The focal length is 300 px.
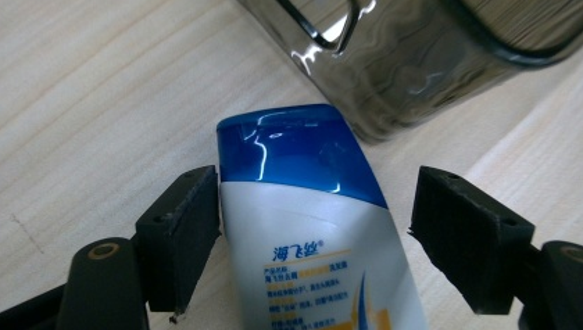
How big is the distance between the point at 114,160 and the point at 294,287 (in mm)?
87

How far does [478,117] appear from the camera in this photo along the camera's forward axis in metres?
0.131

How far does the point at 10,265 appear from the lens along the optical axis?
0.363 ft

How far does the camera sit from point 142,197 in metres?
0.117

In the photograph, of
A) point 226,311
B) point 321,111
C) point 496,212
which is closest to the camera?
point 496,212

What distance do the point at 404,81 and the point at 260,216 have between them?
0.164 feet

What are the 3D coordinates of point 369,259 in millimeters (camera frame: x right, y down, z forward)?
(20, 24, 77)

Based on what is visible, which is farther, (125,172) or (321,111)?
(125,172)

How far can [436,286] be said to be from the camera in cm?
12.0

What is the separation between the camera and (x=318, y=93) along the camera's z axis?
0.128 meters

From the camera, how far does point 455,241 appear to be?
78 millimetres

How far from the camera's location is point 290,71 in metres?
0.129

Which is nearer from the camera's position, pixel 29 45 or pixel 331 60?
pixel 331 60

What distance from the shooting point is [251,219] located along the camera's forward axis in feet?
0.244

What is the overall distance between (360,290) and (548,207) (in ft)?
0.331

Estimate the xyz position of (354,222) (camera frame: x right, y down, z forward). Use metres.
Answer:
(0.016, 0.014, 0.075)

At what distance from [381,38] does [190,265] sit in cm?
7.1

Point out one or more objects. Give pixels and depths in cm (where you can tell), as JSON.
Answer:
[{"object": "smoky clear bin", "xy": [411, 61]}, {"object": "blue cap", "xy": [294, 147]}, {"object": "white shampoo bottle", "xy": [307, 241], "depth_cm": 7.8}]
